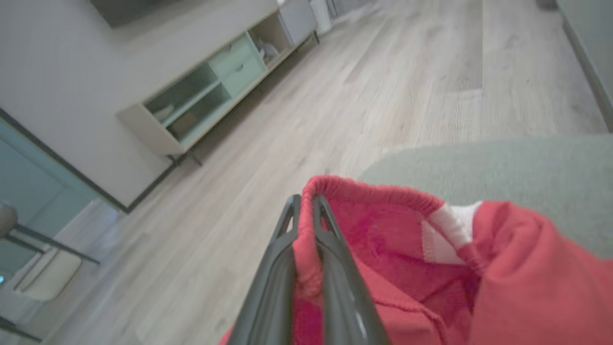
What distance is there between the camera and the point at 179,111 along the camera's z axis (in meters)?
1.45

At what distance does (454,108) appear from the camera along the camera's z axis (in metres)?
0.86

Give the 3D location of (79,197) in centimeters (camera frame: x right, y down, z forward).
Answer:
(-214.7, 13.3, 212.9)

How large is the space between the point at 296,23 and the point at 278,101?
0.97m

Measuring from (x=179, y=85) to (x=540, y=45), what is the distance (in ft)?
6.69

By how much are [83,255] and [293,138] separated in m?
1.28

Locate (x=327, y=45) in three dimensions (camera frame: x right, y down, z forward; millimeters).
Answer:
(204, -1362, 2288)

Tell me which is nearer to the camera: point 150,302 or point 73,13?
point 150,302

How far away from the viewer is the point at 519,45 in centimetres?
94.9

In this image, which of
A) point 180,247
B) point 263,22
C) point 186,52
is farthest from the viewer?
point 263,22

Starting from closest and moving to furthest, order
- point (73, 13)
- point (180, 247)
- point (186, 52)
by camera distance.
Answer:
1. point (180, 247)
2. point (73, 13)
3. point (186, 52)

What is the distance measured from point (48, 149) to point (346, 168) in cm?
161.4

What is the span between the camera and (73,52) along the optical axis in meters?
1.26

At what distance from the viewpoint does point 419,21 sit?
1.66 m

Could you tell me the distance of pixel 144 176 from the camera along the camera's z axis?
5.298ft

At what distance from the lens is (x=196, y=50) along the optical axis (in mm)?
1821

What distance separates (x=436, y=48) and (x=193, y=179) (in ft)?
5.29

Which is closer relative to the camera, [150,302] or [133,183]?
[150,302]

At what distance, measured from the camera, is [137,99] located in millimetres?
1537

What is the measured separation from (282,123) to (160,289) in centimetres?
105.0

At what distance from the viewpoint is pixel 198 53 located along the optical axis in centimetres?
184.0

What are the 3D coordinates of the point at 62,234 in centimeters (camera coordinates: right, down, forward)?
(-213.4, 45.0, 194.2)

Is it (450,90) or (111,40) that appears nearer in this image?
(450,90)
